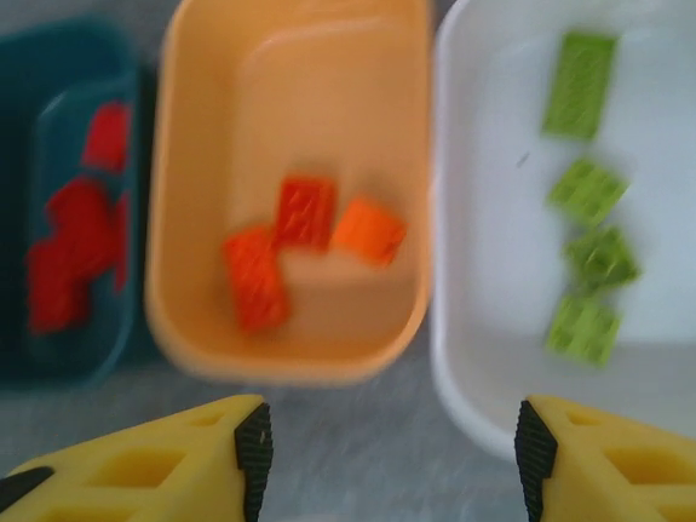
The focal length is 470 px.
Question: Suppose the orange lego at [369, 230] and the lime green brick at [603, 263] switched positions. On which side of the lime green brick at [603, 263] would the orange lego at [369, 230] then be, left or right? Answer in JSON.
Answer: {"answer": "right"}

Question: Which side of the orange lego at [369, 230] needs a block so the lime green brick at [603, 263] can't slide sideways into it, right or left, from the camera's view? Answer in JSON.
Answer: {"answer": "right"}

